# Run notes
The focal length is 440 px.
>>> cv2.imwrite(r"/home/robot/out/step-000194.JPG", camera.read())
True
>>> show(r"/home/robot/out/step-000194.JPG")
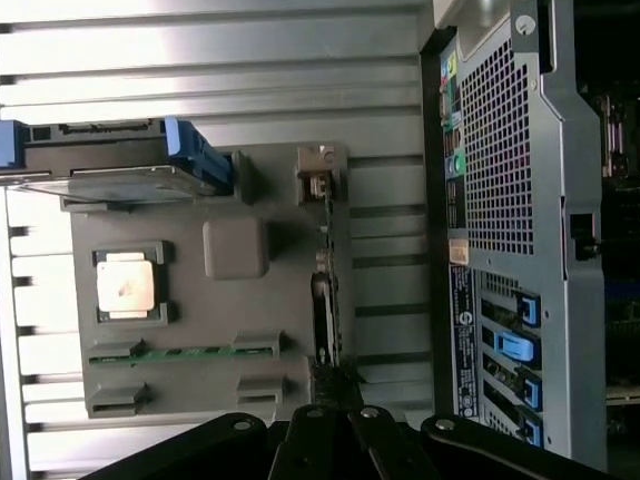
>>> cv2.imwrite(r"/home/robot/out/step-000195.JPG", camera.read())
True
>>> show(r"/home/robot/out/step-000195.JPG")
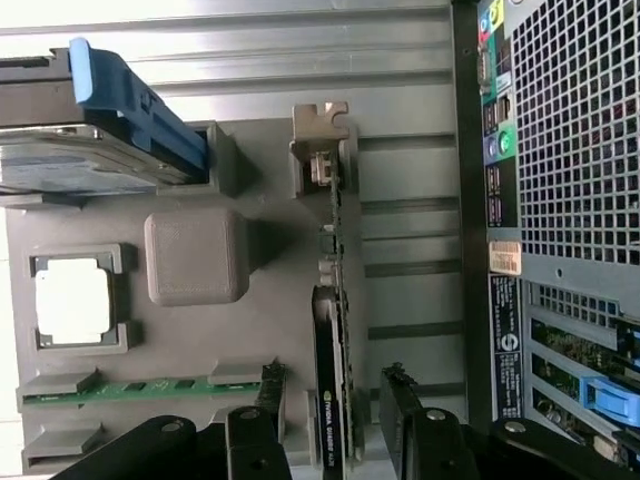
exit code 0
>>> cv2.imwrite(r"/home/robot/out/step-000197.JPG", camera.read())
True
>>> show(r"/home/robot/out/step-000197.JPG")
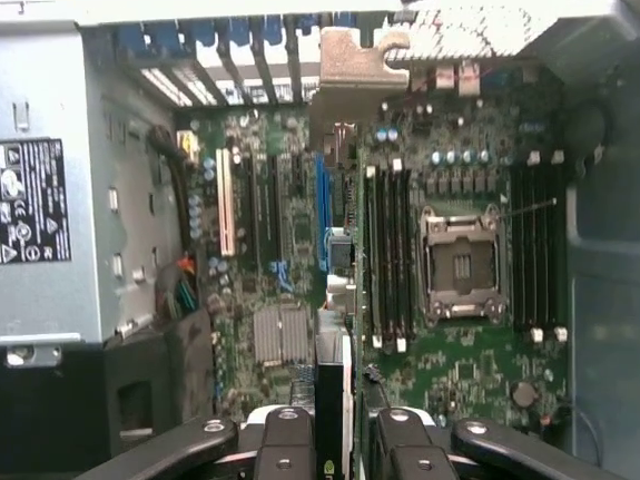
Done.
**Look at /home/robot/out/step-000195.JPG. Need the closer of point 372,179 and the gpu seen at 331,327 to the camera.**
gpu seen at 331,327

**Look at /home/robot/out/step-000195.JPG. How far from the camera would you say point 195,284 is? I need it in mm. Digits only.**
130

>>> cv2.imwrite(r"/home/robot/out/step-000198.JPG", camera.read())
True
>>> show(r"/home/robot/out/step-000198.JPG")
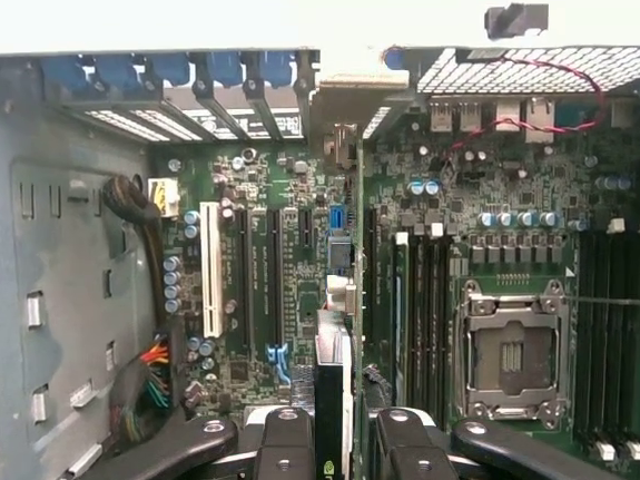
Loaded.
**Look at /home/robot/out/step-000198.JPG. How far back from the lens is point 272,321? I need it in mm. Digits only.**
289

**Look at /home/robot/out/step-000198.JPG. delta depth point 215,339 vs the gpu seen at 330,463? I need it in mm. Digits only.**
171

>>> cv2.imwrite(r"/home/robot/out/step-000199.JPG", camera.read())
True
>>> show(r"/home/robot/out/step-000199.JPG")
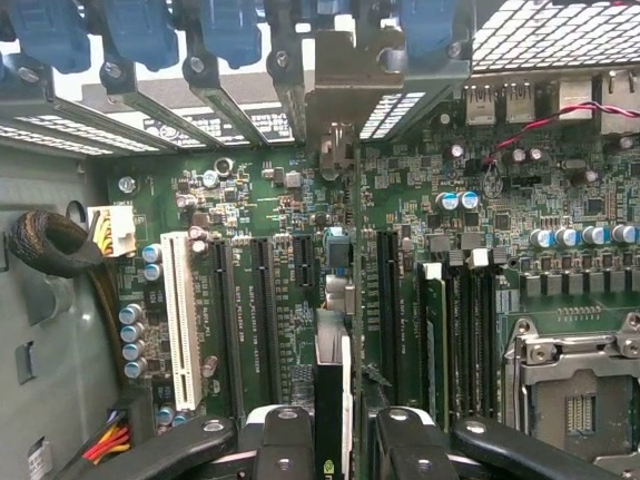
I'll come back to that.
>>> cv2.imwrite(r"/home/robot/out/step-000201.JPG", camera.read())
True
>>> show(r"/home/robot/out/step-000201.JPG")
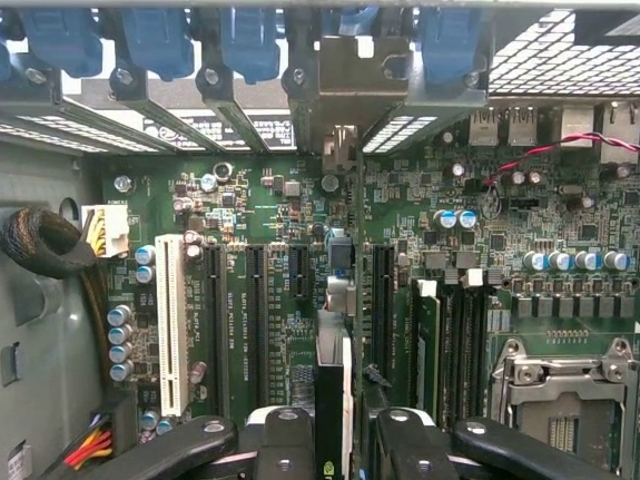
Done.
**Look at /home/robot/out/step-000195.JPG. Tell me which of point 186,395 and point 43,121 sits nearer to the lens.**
point 43,121

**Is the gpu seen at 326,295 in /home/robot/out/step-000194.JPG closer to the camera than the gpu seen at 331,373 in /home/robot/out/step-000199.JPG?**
Nope

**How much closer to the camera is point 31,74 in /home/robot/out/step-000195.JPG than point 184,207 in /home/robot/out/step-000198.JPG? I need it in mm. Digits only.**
167

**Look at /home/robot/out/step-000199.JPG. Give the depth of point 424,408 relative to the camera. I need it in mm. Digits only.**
219

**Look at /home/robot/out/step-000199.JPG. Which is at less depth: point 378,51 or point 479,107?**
point 378,51

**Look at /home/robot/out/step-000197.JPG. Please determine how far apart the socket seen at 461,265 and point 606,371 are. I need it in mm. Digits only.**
132

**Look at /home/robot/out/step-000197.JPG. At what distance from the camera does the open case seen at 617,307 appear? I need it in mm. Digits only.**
318

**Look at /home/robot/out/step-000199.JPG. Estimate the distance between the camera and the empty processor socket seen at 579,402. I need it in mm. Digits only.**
221

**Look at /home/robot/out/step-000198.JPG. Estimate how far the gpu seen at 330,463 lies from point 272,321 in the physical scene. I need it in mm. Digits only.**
174

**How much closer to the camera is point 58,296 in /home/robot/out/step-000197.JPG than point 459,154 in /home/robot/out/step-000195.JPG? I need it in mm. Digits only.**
36

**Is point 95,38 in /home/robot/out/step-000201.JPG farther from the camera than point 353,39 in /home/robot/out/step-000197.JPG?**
Nope

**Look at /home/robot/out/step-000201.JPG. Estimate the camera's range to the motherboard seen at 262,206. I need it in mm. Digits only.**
213

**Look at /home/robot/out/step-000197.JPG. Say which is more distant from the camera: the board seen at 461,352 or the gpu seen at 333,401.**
board

